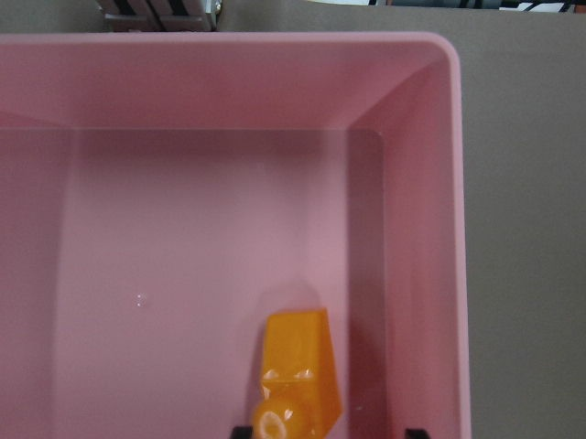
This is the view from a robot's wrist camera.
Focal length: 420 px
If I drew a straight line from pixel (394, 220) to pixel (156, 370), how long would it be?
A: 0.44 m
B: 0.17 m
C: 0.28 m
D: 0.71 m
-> B
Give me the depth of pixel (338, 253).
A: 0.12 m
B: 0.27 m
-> B
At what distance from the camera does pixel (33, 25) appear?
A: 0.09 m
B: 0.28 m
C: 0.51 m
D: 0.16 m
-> B
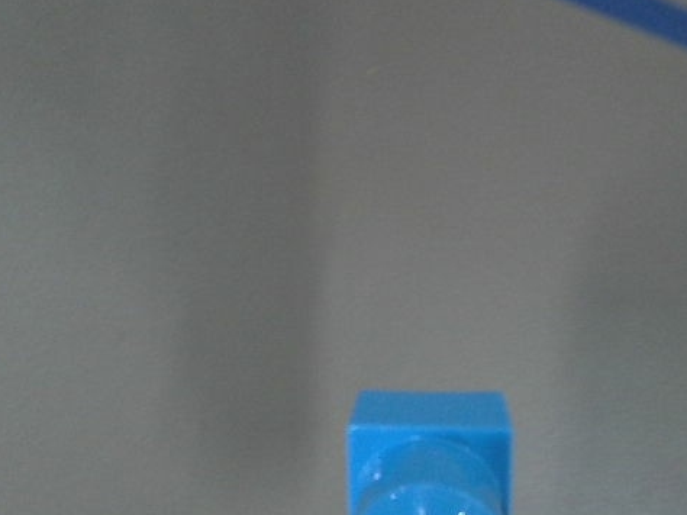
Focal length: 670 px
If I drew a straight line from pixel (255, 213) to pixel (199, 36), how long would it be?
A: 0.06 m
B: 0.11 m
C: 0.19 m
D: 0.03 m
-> A
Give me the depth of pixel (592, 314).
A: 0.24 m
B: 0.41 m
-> A
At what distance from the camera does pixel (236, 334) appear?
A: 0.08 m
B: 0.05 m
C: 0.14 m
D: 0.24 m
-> D
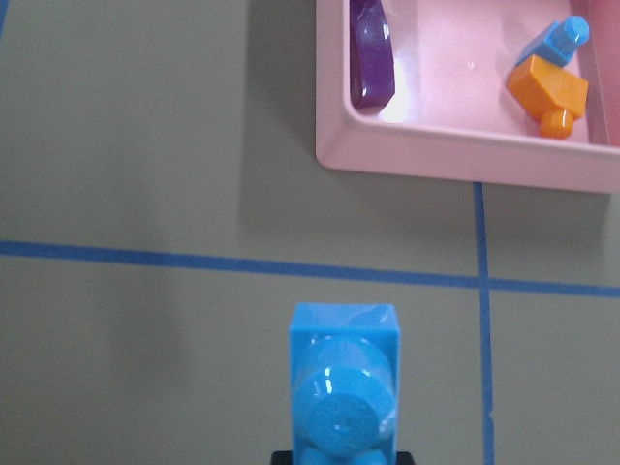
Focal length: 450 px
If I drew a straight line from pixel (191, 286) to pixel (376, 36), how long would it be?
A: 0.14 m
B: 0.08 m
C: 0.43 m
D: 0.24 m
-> D
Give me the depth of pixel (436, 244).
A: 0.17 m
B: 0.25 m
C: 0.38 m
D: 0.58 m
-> C
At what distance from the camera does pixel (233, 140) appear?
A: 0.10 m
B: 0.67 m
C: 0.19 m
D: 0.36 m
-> D
